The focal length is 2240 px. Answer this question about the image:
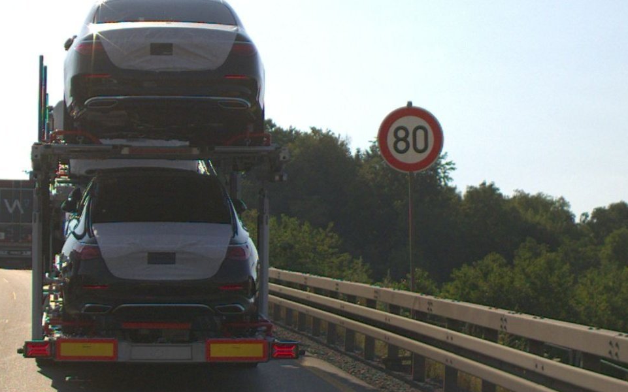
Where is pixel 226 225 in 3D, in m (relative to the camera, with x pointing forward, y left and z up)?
(20.39, 0.80, -0.26)

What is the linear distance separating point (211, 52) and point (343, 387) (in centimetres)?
366

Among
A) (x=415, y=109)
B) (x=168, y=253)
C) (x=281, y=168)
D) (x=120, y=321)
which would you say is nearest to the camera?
(x=168, y=253)

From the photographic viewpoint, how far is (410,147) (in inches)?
992

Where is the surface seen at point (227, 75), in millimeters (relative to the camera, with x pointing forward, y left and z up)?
(19988, 771, 1068)

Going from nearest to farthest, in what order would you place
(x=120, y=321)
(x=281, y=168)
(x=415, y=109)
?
(x=120, y=321) < (x=281, y=168) < (x=415, y=109)

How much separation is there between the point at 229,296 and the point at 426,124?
18.8 ft

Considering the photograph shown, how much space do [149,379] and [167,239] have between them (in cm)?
263

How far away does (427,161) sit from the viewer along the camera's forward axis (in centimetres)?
2520

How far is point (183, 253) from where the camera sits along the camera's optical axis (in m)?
19.9

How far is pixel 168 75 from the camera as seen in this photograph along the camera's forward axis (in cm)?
1986

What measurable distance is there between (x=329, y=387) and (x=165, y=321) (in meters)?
1.70

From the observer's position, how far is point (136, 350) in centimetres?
2005

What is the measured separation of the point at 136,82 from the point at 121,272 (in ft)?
5.55

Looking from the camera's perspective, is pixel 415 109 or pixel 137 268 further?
pixel 415 109

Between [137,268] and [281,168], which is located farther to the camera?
[281,168]

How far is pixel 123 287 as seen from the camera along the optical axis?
1982cm

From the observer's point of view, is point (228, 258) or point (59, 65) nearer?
point (228, 258)

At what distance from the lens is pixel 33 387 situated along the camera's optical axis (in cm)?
2074

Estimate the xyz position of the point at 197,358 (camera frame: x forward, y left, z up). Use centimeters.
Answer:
(2016, 105, -146)

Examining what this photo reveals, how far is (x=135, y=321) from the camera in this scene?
2199cm

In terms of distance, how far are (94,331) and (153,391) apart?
0.77 meters

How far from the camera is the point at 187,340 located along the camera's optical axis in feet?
71.7
